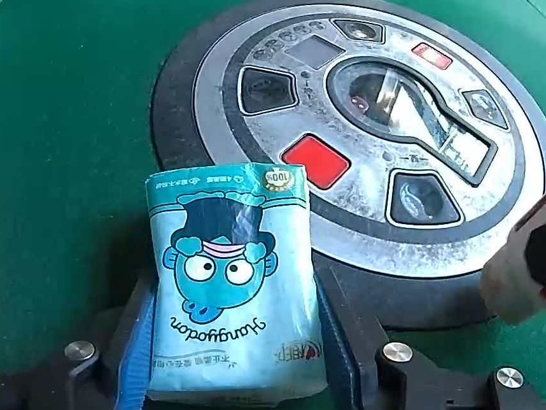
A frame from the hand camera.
Estimate the light-blue tissue pack's real width, not how big it looks in the image. Answer in a sentence. Width-wise, the light-blue tissue pack comes in at 4.3 cm.
distance from camera to the light-blue tissue pack? Answer in a sentence. From the lens, the light-blue tissue pack is about 9.5 cm away.
